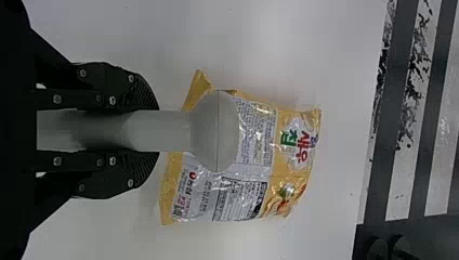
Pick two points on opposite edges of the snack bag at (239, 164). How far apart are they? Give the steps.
Real size ~ 15.2 cm
Endpoints: (226, 220), (255, 97)
Apparent size = sqrt((255 - 226)**2 + (220 - 97)**2) = 126 px
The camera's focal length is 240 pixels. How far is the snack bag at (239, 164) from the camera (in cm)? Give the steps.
Depth = focal length * real size / apparent size = 240 * 15.2 / 126 = 29.0 cm
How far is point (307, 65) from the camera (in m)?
0.414
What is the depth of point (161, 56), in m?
0.290
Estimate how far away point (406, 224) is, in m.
2.206
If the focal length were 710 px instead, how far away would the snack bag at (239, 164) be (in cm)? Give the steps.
Depth = focal length * real size / apparent size = 710 * 15.2 / 126 = 85.7 cm
